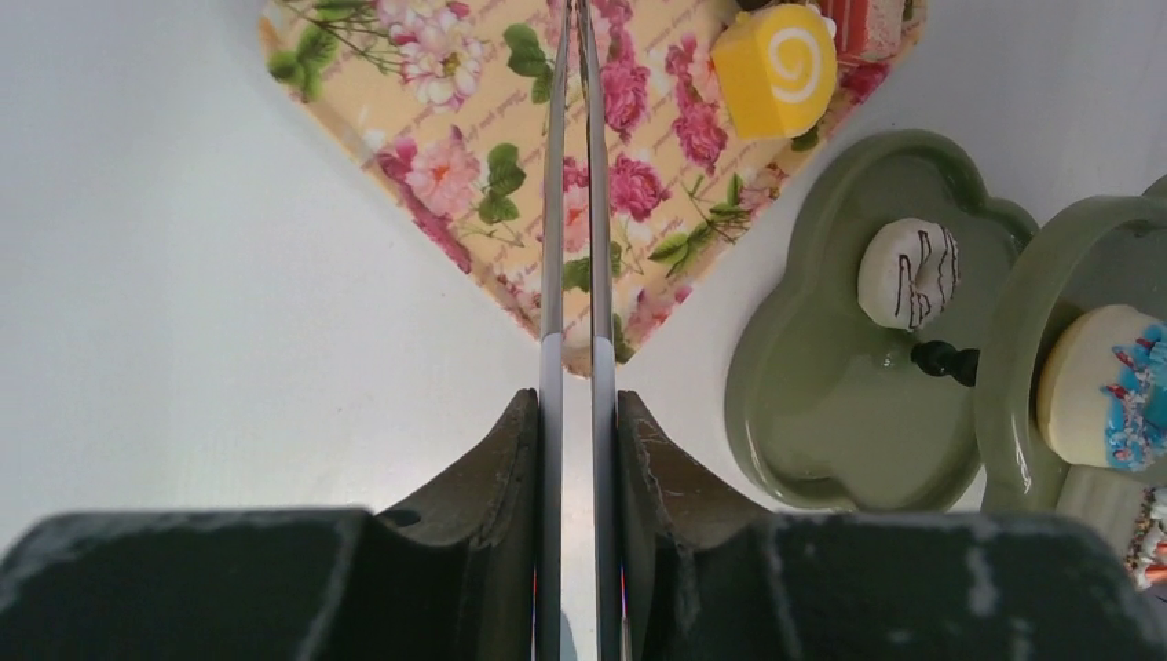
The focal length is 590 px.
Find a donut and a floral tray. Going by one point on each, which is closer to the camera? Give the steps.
Donut: pixel (910, 267), depth ~ 34.9 cm
Floral tray: pixel (419, 75), depth ~ 25.0 cm
Depths: 25.0 < 34.9
Closer: floral tray
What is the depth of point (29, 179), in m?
0.209
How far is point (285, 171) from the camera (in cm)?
24.0
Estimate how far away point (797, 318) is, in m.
0.356
